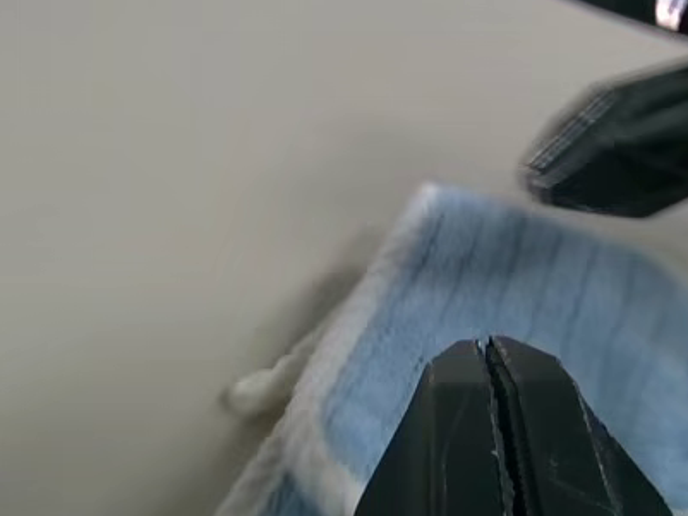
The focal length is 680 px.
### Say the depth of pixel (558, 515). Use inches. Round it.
2 inches

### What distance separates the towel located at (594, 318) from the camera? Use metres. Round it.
0.20 metres

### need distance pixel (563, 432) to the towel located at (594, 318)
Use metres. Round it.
0.14 metres

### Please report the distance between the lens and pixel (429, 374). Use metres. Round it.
0.08 metres

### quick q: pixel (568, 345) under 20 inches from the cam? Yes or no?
yes

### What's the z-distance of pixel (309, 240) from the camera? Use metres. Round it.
0.24 metres

